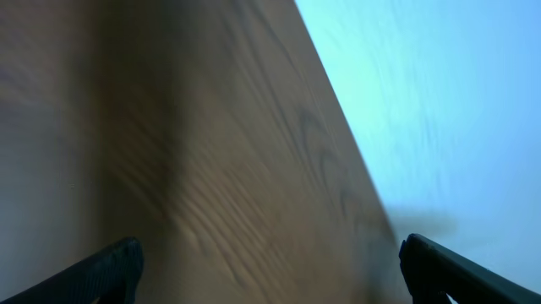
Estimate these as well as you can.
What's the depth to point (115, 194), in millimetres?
254
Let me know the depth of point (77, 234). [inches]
9.2
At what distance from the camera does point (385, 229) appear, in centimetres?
71.3
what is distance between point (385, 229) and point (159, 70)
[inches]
26.0
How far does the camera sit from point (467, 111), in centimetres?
40.1
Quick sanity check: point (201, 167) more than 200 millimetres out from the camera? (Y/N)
Y
